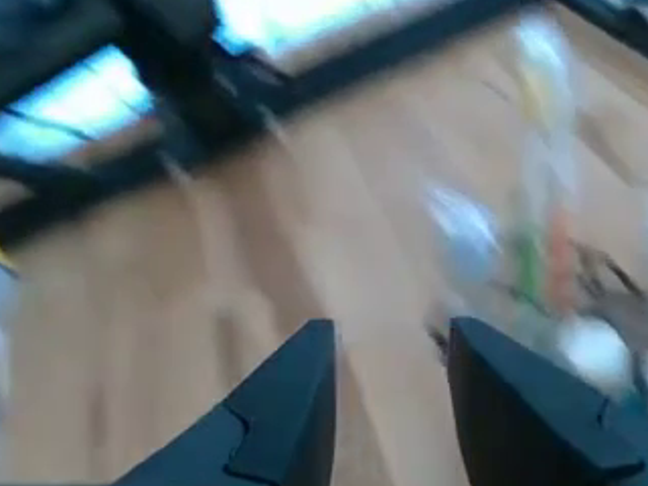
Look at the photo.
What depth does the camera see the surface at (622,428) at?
6.7 centimetres

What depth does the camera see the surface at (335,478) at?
37.0 centimetres

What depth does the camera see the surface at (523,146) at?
51.0 centimetres

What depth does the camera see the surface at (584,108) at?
51.6 centimetres

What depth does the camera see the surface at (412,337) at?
42.0 centimetres

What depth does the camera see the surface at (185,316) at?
51.0 centimetres

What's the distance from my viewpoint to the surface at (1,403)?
51.7 centimetres

